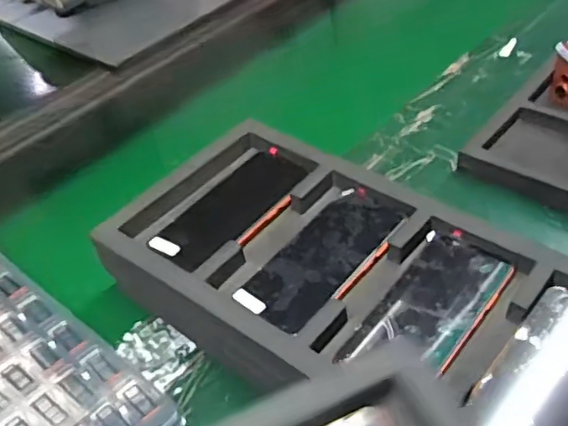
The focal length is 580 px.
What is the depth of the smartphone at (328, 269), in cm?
52.1
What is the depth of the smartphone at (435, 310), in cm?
47.1
